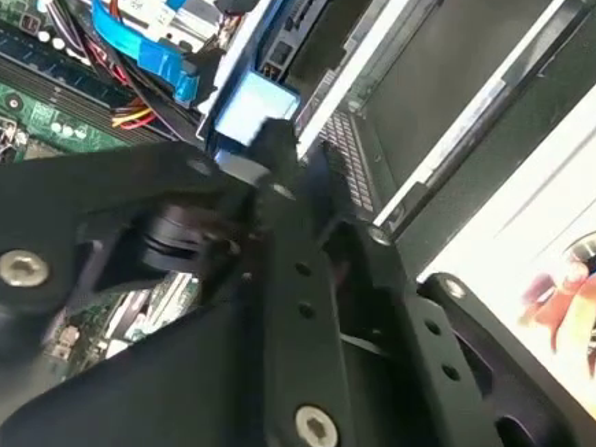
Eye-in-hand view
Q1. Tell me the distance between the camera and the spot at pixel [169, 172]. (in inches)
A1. 4.1

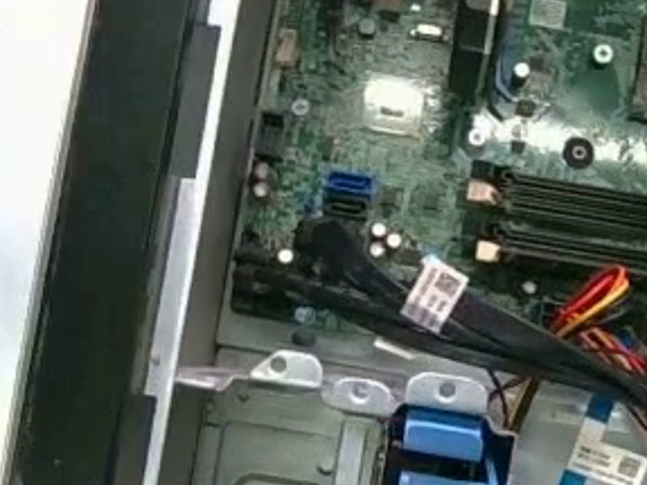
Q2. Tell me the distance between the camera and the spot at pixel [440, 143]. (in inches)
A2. 13.3

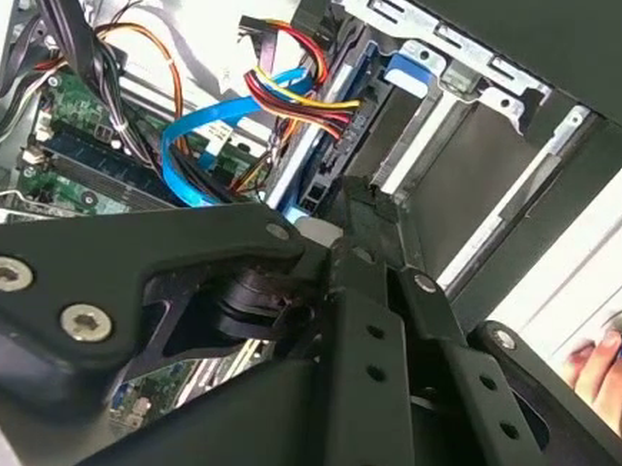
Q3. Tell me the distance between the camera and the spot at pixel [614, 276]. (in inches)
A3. 17.2

